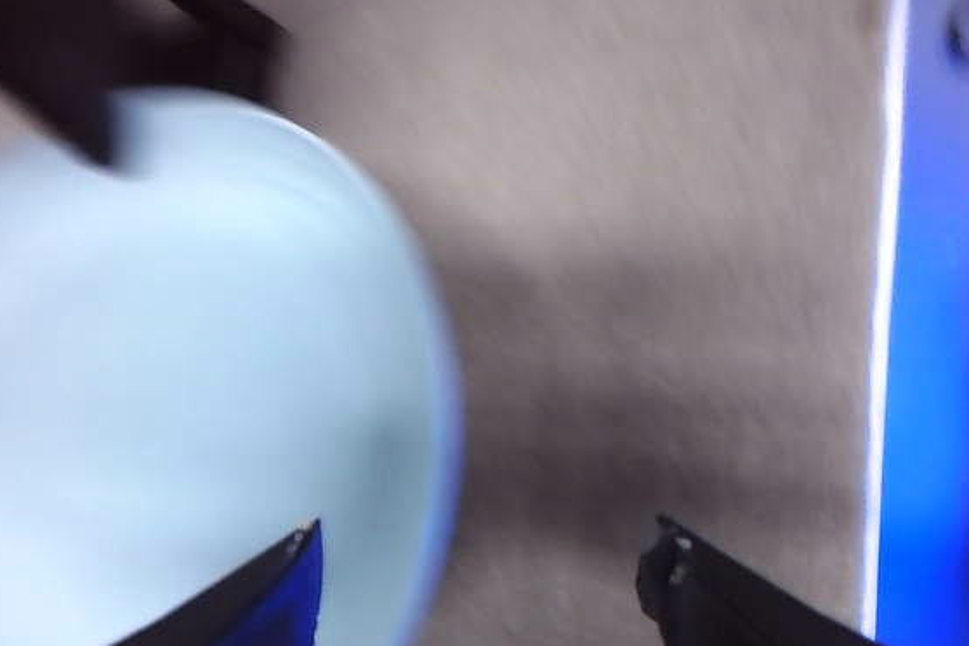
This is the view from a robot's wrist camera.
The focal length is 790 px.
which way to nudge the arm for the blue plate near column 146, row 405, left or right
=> That's left.
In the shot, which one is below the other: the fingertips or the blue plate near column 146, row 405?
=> In the shot, the fingertips are below the blue plate near column 146, row 405.
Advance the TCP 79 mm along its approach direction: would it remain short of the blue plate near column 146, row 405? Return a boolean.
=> True
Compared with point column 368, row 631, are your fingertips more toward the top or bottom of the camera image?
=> The fingertips are closer to the top edge than point column 368, row 631.
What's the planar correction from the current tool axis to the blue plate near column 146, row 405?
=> The gripper should go 110 mm to the left and 24 mm down.
